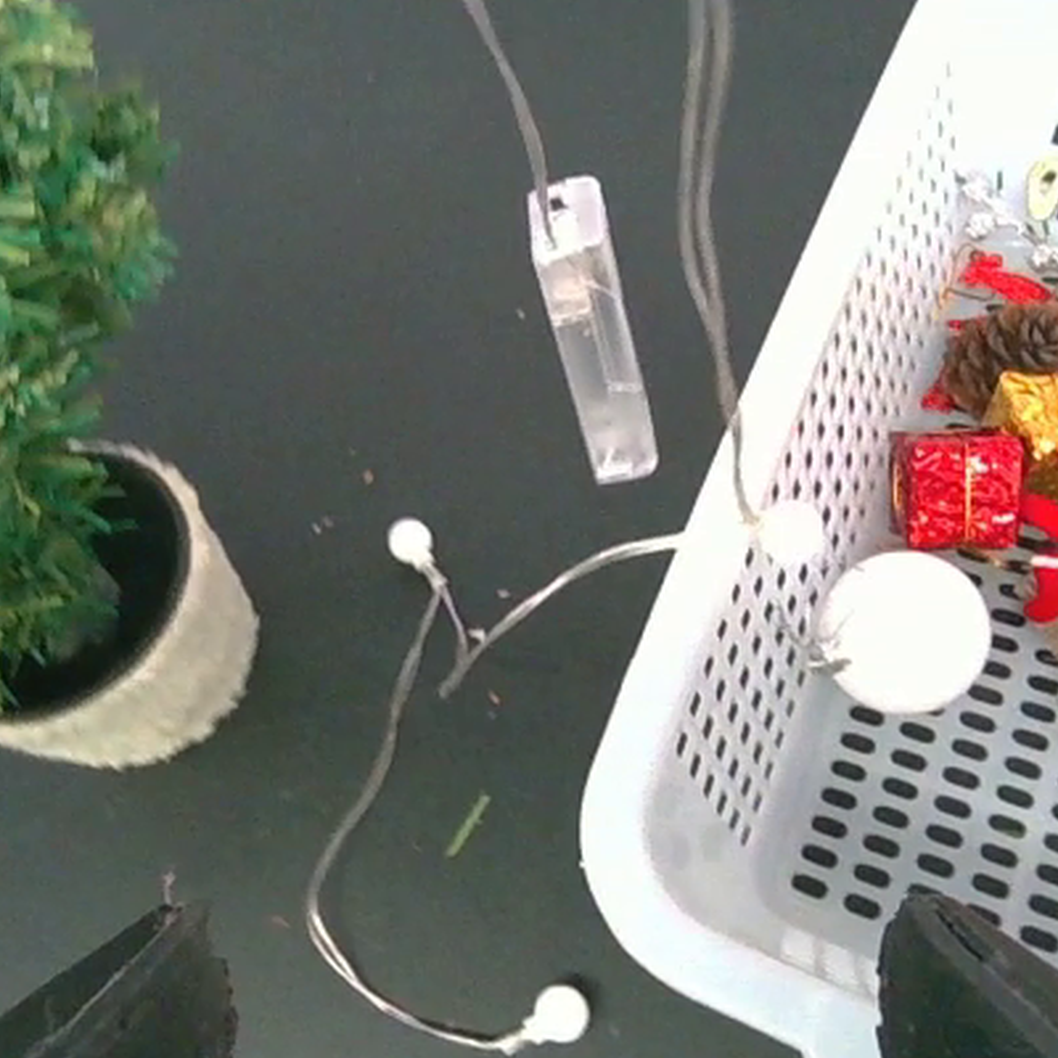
Say the depth of the white ball at column 903, row 614. Answer in cm. Answer: Around 29.2 cm.
Distance of the white basket at column 763, row 818 from the lens, in cm? Answer: Around 30.9 cm.
What gripper opening do I need for the white ball at column 903, row 614, in cm? Answer: Around 4.3 cm.
